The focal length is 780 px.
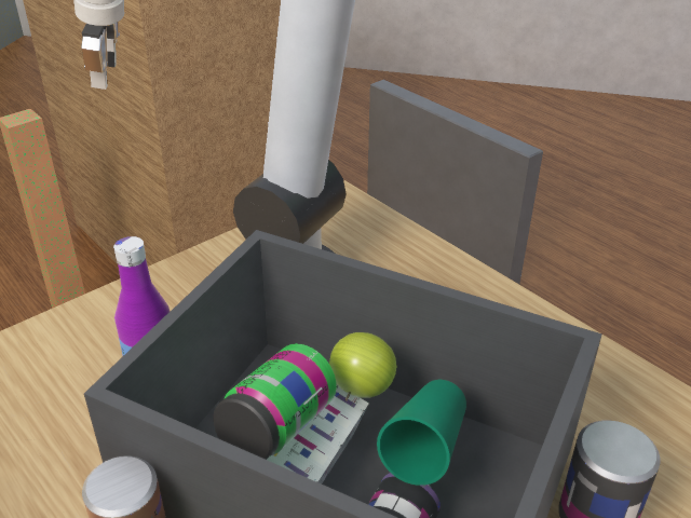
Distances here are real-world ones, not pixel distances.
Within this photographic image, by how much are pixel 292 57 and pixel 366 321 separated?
30.8 cm

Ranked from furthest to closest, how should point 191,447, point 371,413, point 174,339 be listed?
point 371,413 > point 174,339 > point 191,447

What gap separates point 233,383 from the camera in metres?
0.944

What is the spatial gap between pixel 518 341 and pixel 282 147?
1.164 ft

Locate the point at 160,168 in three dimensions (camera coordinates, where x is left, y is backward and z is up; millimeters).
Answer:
(447, -1852, 218)

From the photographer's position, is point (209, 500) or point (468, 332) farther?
point (468, 332)

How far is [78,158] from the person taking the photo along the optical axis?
7.576 feet

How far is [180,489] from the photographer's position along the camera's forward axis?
0.713 meters

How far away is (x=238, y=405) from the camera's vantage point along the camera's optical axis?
69.4 cm

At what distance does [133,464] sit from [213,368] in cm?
20.3

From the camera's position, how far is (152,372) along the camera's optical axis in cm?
77.3

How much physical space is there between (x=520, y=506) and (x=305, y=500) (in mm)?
169

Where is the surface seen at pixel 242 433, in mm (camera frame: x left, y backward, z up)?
(94, -704, -159)

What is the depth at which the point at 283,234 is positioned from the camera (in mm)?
979

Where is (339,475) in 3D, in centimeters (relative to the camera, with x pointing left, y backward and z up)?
(0.7, -83.7, -23.3)

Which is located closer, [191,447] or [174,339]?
[191,447]

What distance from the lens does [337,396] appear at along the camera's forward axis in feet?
2.732

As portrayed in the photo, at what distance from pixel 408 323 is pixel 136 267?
0.302 metres

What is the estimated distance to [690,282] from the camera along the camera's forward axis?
237.0 centimetres

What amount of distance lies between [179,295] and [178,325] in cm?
30.1

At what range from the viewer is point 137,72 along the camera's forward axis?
1.738 m

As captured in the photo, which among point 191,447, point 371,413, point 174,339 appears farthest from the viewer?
point 371,413
